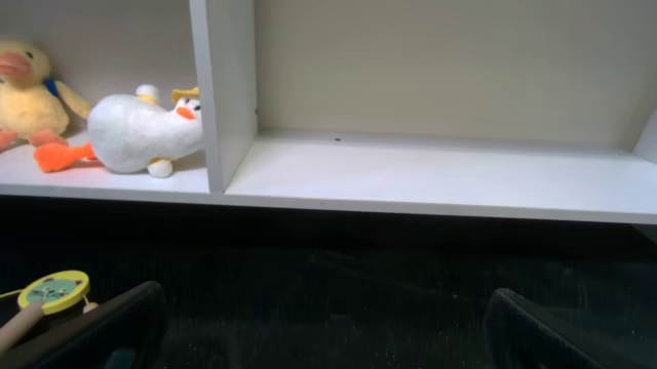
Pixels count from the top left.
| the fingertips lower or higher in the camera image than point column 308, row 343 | Higher |
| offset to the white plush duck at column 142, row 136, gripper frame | 17.0 cm left, 2.8 cm down, 21.1 cm forward |
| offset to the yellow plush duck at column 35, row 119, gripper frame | 32.0 cm left, 3.2 cm down, 27.3 cm forward |
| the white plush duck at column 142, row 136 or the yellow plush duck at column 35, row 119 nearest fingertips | The white plush duck |
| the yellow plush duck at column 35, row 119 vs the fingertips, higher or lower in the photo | Higher |
